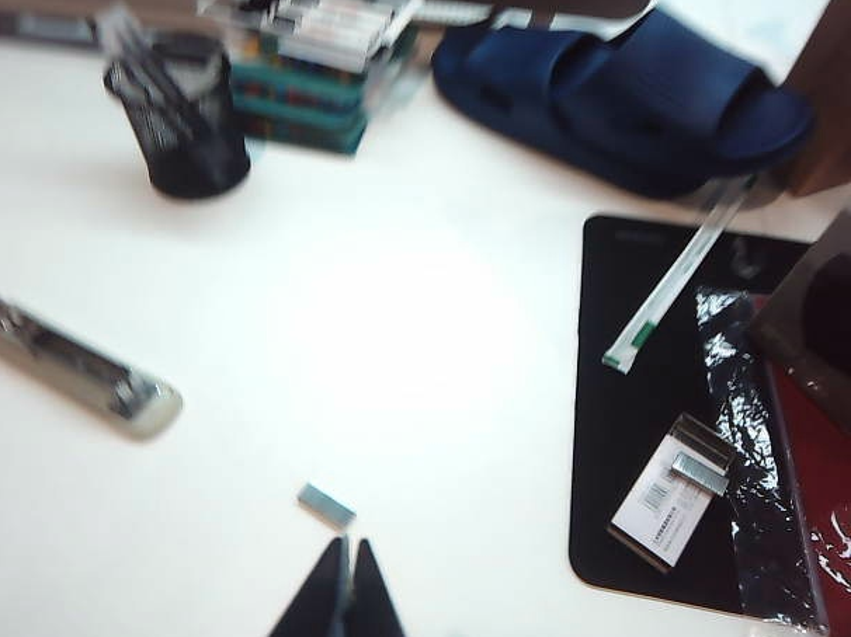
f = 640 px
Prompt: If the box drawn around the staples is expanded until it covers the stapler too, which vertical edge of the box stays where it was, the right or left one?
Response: Right.

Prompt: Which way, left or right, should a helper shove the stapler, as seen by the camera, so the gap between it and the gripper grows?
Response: Left.

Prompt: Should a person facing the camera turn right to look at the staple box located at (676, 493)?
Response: No.

